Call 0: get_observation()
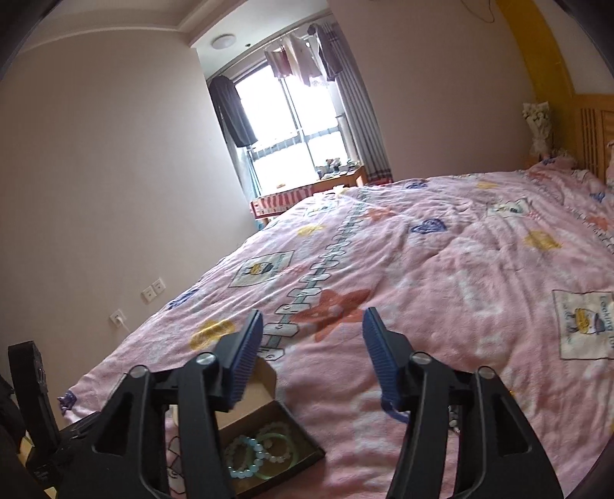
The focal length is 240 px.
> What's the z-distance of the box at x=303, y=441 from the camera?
roughly 0.228 m
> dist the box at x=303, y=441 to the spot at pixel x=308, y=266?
roughly 0.493 m
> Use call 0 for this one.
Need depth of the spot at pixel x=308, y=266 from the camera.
roughly 0.678 m
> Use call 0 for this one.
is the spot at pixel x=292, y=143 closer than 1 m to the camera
no
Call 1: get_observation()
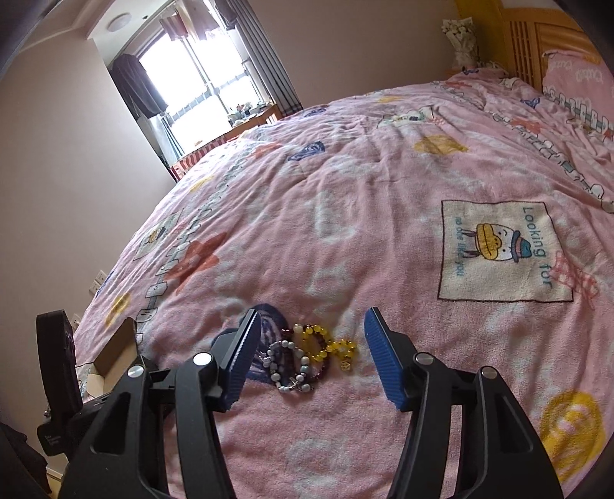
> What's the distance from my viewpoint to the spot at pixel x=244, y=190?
roughly 0.602 m
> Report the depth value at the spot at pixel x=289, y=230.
roughly 0.403 m
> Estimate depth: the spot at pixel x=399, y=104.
roughly 0.713 m
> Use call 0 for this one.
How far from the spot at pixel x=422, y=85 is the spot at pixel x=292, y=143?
roughly 1.765 m
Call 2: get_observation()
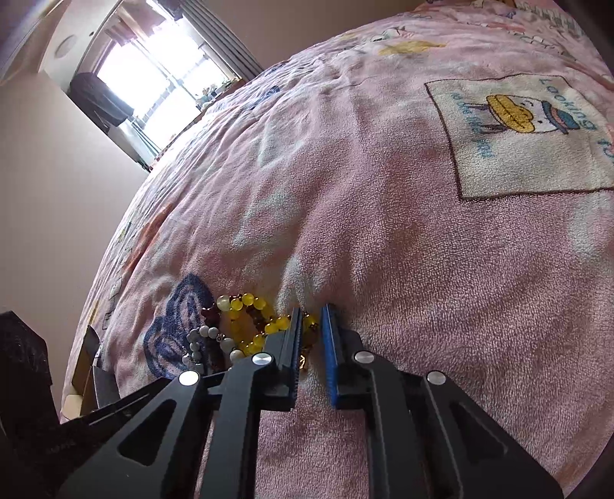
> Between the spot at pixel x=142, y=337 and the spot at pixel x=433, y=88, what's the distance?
roughly 0.390 m
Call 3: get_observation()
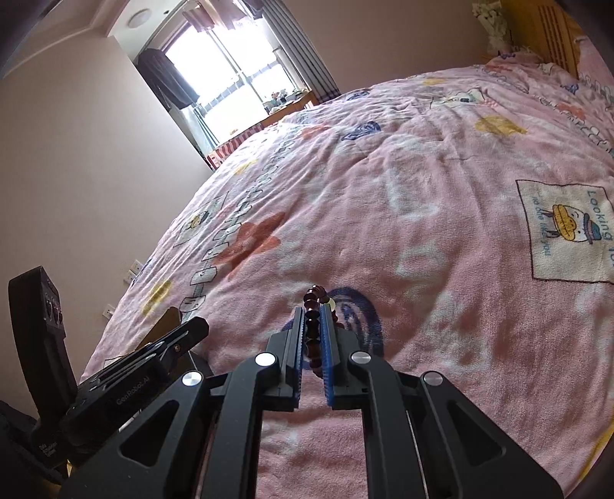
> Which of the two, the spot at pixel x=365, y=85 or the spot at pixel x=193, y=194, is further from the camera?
the spot at pixel x=193, y=194
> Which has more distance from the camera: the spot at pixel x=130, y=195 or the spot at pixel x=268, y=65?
the spot at pixel x=268, y=65
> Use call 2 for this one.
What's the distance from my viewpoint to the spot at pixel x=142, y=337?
roughly 0.196 m
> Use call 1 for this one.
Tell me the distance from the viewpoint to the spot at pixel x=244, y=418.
roughly 0.206 m
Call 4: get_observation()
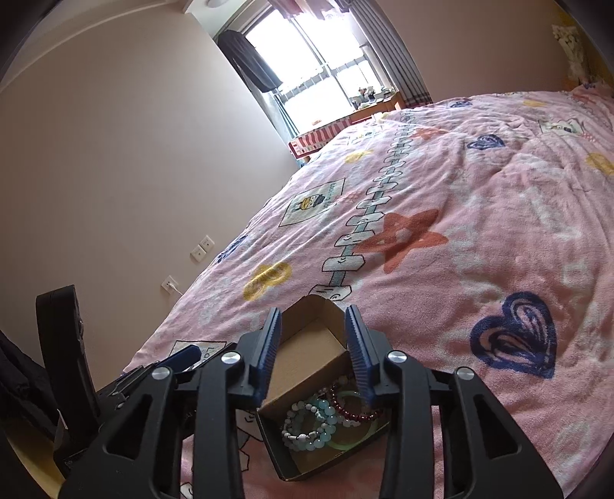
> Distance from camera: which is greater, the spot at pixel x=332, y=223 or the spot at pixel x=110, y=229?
the spot at pixel x=110, y=229
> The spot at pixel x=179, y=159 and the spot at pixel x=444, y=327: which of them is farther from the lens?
the spot at pixel x=179, y=159
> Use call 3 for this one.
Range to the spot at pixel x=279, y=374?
roughly 0.076 m
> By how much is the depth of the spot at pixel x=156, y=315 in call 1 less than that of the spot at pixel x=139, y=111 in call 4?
0.689 m
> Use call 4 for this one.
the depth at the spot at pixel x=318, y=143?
roughly 2.071 m
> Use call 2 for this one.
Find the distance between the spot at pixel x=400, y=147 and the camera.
roughly 0.134 m
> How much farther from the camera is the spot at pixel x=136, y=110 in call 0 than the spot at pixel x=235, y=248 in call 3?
0.705 m
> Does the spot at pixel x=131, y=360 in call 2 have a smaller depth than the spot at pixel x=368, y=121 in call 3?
yes
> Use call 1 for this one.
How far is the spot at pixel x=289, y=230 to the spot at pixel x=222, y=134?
roughly 1.888 m
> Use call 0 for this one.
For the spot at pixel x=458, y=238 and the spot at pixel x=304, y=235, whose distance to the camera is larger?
the spot at pixel x=304, y=235
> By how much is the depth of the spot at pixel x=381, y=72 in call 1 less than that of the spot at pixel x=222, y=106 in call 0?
0.770 m
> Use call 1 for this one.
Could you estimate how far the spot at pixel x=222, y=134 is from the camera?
roughly 1.811 m
